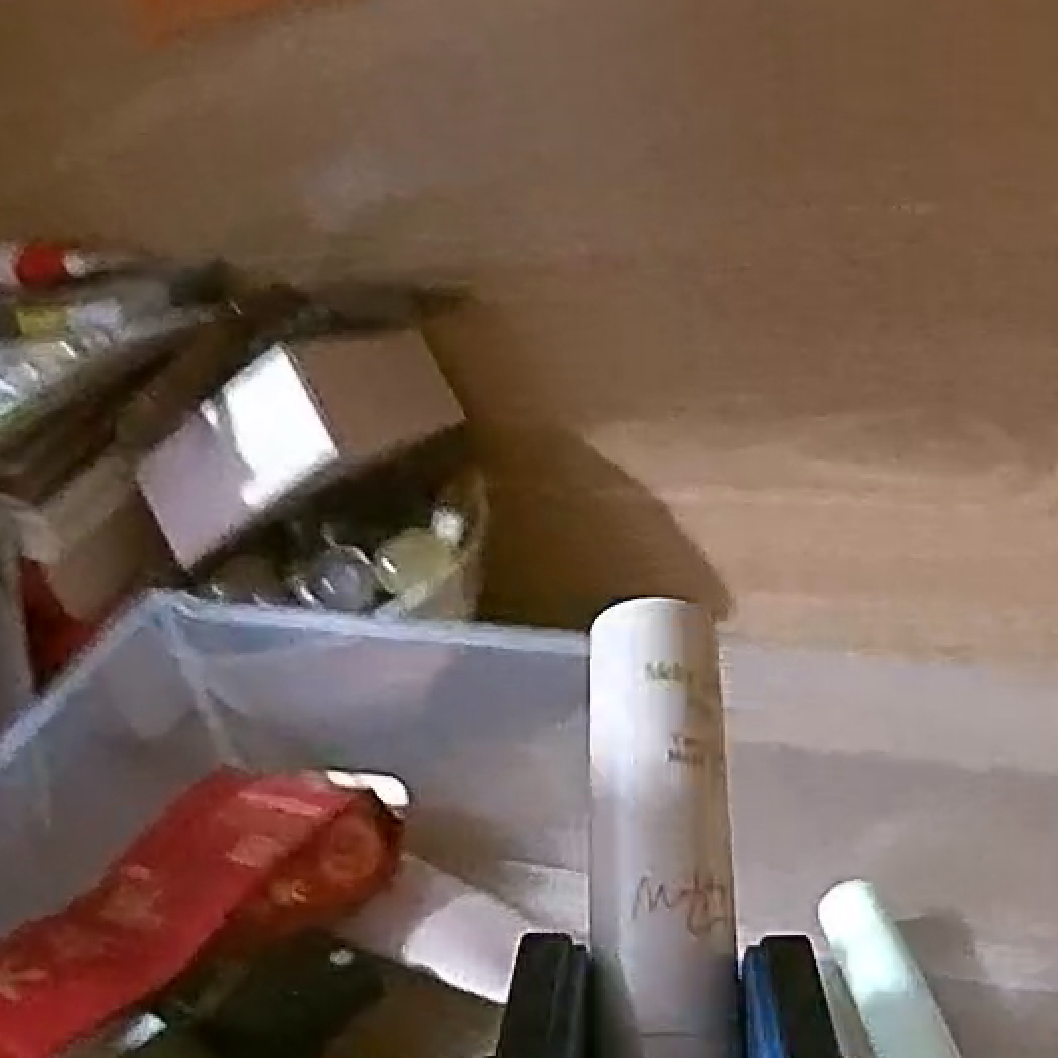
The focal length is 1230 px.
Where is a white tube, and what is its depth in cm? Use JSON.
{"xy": [654, 741], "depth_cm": 12.8}
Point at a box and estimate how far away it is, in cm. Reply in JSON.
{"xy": [1019, 812], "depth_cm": 24.4}
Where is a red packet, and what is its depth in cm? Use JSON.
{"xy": [257, 858], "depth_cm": 27.2}
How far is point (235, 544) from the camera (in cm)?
34.6
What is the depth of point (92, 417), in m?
0.329
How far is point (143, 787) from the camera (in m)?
0.302
